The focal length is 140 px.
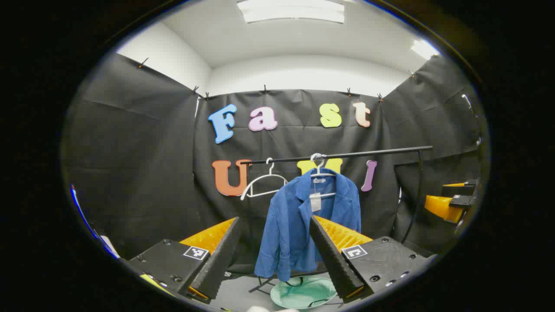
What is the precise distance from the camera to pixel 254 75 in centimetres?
133.6

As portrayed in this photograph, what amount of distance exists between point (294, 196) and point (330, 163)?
0.506 meters

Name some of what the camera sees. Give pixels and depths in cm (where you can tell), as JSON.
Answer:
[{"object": "black rail", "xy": [347, 155], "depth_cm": 44.1}, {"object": "empty white hanger", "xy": [263, 184]}, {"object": "blue jacket", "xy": [295, 221], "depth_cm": 45.0}, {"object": "pale green laundry hamper", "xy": [303, 292]}]

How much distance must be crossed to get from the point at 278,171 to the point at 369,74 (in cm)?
183.1

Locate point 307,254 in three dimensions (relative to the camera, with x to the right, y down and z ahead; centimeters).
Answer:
(12.7, 46.2, 44.6)

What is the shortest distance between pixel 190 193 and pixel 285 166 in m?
0.702

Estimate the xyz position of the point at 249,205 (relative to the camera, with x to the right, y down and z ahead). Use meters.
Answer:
(-0.190, 0.355, 0.873)

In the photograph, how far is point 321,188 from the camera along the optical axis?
49.8 centimetres

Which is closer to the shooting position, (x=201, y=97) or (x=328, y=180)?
(x=328, y=180)

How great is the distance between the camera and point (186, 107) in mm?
806

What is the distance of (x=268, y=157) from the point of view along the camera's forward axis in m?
0.929

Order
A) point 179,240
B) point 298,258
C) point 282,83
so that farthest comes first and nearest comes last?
point 282,83 > point 179,240 > point 298,258

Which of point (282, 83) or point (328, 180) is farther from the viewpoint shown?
point (282, 83)

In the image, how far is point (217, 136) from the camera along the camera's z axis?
922 mm

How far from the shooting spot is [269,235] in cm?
43.5

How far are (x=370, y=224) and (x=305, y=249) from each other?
2.553 feet

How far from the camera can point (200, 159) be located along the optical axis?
889 mm

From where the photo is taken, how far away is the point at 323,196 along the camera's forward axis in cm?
48.1
